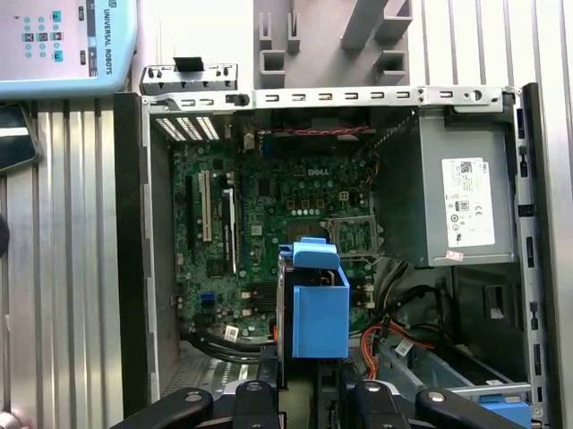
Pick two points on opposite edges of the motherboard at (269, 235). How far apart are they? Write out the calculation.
Physical span ≈ 24.7 cm
Edge pixels: (175, 239), (379, 232)
Span in pixels = √((379 - 175)² + (239 - 232)²) = 204 px
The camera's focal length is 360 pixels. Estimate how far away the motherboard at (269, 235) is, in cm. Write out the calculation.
Distance = focal length · physical span / span in pixels = 360 · 24.7 / 204 = 43.6 cm
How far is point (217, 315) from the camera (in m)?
0.430
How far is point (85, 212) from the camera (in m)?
0.447
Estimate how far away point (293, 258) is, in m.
0.136
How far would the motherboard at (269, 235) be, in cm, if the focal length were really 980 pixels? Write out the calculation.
Distance = focal length · physical span / span in pixels = 980 · 24.7 / 204 = 118.7 cm
